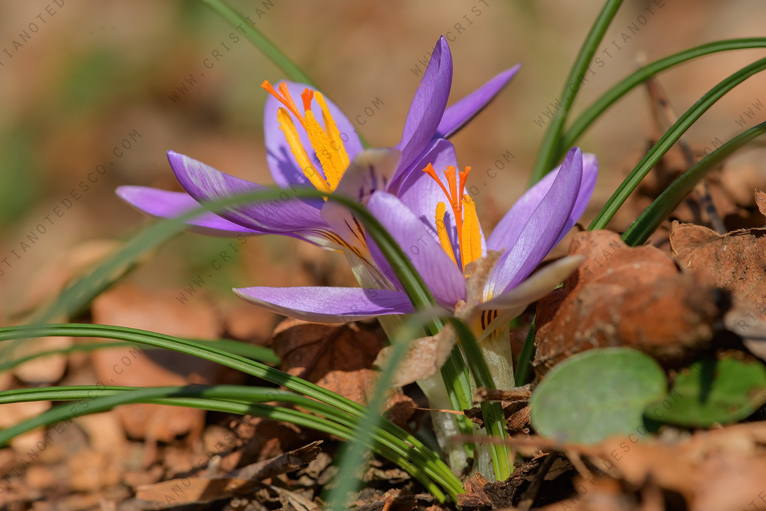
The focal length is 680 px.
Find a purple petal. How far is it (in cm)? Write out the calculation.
Pixel: (327, 302)
Endpoints: (235, 293), (411, 305)
Apparent size = √((411 − 235)² + (305 − 293)²) = 176 px
Actual size ≈ 3.0 cm
Depth = focal length × actual size / apparent size = 680 × 3.0 / 176 = 11.6 cm
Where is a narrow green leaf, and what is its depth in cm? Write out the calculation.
Pixel: (486, 407)
Endpoints: (459, 319), (508, 477)
Apparent size = √((508 − 459)² + (477 − 319)²) = 165 px
Actual size ≈ 2.8 cm
Depth = focal length × actual size / apparent size = 680 × 2.8 / 165 = 11.5 cm
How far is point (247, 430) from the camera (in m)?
0.158
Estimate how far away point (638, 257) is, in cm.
10.5
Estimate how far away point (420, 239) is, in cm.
10.8
